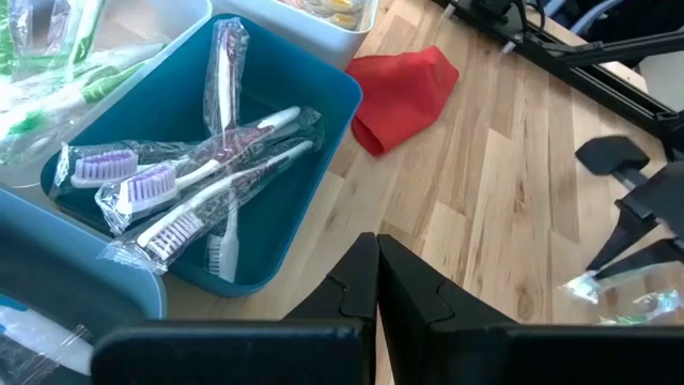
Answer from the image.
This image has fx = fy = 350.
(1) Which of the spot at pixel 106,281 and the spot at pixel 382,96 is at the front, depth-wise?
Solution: spot at pixel 106,281
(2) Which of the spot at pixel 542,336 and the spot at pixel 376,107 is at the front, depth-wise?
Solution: spot at pixel 542,336
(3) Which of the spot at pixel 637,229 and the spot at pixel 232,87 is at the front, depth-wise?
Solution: spot at pixel 232,87
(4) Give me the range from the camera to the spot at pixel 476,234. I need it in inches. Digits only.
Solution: 13.2
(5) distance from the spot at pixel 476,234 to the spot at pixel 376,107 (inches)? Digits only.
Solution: 6.3
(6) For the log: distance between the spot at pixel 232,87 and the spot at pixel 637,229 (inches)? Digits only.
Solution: 14.2
